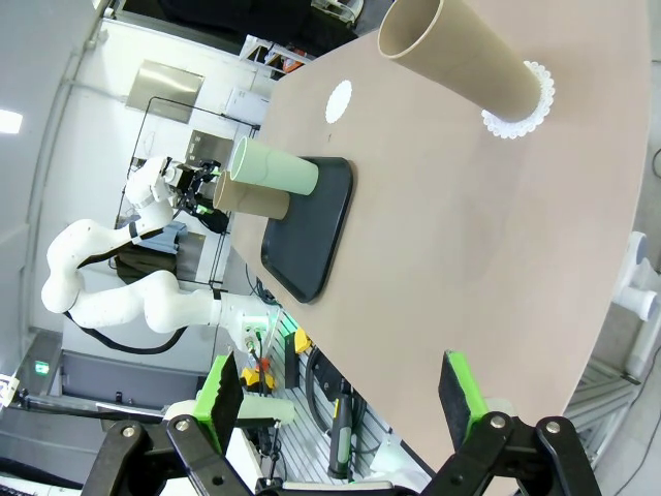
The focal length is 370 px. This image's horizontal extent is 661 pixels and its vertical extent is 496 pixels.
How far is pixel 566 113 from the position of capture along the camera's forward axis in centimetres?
29.0

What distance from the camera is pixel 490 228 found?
357mm

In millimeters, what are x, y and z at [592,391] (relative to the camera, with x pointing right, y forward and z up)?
(703, 794, -357)

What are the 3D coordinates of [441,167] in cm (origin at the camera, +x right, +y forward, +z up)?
(13.3, 43.5, 11.1)

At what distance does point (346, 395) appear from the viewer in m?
0.697

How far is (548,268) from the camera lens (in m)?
0.292

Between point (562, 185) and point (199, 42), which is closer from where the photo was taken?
point (562, 185)

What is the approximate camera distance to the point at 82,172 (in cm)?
352.8

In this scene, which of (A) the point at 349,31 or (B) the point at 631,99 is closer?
(B) the point at 631,99

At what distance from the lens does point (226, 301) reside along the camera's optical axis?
1118 mm

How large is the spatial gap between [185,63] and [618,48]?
453.6cm

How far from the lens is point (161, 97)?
12.222 feet

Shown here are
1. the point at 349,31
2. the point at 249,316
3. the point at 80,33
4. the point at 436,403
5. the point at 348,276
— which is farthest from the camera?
the point at 80,33

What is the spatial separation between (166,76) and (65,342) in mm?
3523

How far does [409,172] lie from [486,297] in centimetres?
21.6

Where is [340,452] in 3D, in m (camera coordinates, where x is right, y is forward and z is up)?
(0.015, 0.661, -0.375)

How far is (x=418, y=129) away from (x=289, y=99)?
63.5 centimetres

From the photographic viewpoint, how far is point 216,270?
4584 millimetres

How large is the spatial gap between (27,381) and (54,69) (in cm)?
335.6

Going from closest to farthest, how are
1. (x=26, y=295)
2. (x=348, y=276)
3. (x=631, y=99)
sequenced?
(x=631, y=99), (x=348, y=276), (x=26, y=295)

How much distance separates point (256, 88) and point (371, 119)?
4143 millimetres

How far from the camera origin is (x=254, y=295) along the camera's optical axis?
4.237 ft

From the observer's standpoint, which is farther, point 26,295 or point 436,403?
point 26,295
